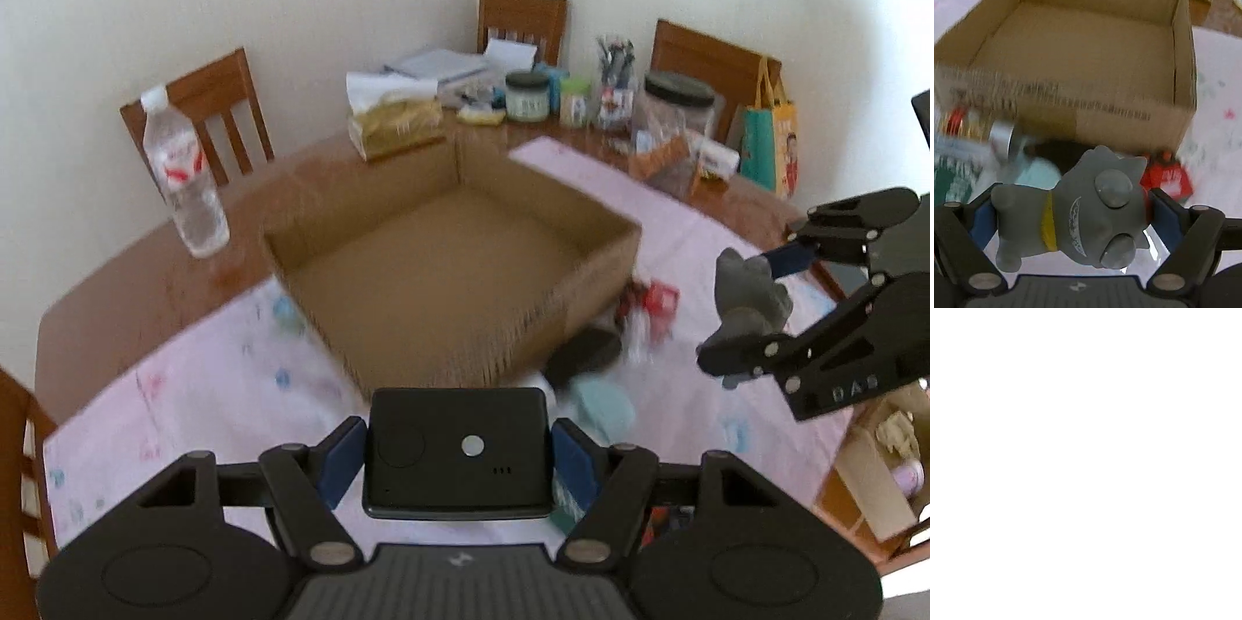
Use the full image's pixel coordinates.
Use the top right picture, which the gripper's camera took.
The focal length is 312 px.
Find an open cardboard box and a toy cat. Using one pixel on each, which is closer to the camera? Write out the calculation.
Open cardboard box: pixel (1088, 50), depth ≈ 38.7 cm
Toy cat: pixel (1084, 209), depth ≈ 11.0 cm
Depths: 11.0 < 38.7
Closer: toy cat
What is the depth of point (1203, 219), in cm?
8.5
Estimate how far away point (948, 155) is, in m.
0.238
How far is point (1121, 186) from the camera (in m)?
0.114
